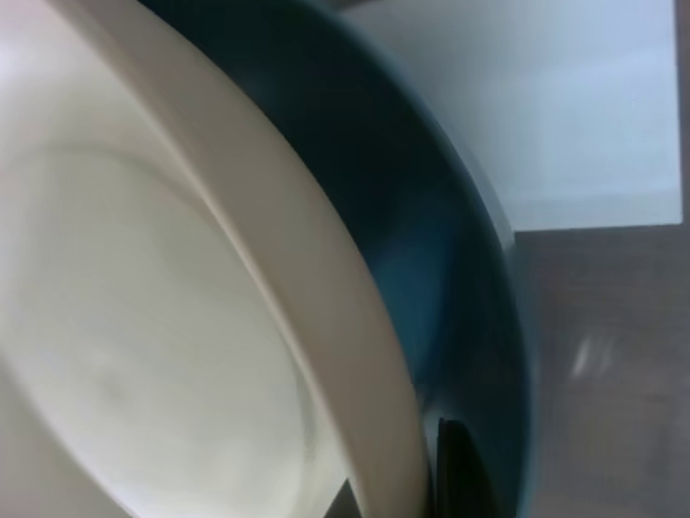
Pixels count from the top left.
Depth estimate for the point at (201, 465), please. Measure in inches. around 5.6 in
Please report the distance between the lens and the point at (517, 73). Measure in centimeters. around 14.3 cm
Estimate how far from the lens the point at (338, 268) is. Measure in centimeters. around 7.7 cm
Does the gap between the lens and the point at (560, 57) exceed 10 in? no
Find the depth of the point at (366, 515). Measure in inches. around 2.5 in
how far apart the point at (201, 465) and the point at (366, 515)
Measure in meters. around 0.092 m
